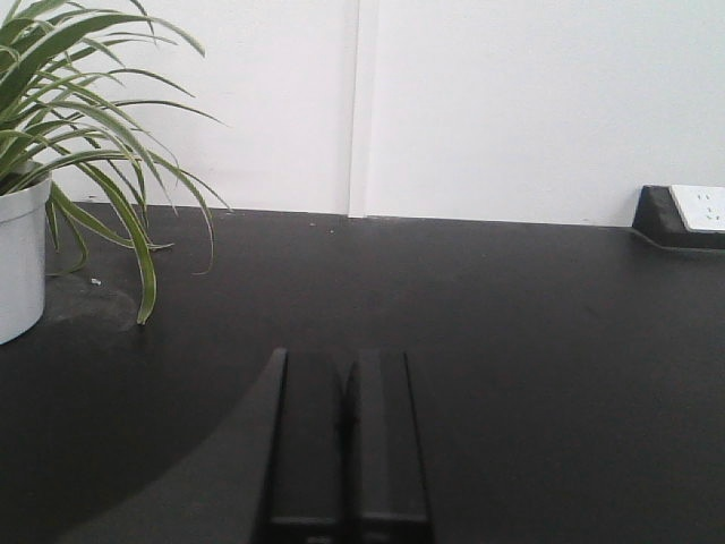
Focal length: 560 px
[request] Please report the distance between the lens and the surface at (544, 239).
[reply] Close to 31.2 inches.
[request] Need to know the nearer one: the surface at (698, 447) or the surface at (444, 85).
[reply] Closer: the surface at (698, 447)
[request] Is it the surface at (210, 289) or the surface at (539, 47) that's closer to the camera?
[reply] The surface at (210, 289) sits closer.
[request] What is the depth value of the surface at (270, 265)?
[reply] Depth: 25.8 inches.
[request] Report the depth value at the surface at (535, 126).
[reply] That's 32.2 inches.
